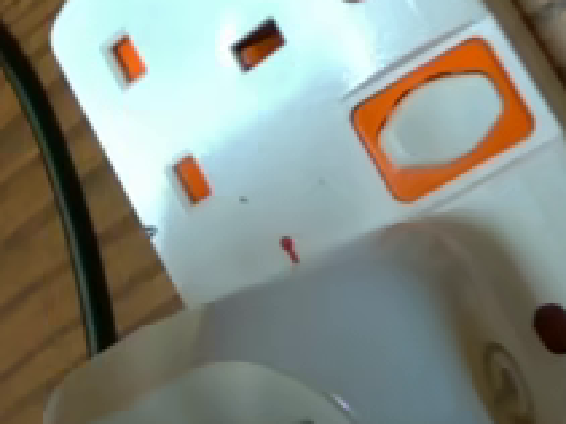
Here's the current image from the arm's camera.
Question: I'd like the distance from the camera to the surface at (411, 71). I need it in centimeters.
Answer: 12.0 cm.

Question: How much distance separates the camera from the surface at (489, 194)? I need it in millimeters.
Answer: It's 118 mm away.

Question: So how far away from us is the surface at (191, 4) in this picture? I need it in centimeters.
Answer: 13.2 cm or so.

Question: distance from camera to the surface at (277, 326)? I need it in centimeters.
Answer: It's about 10.0 cm away.

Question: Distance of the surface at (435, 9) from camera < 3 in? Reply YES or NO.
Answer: NO

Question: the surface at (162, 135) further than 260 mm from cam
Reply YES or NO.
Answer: NO

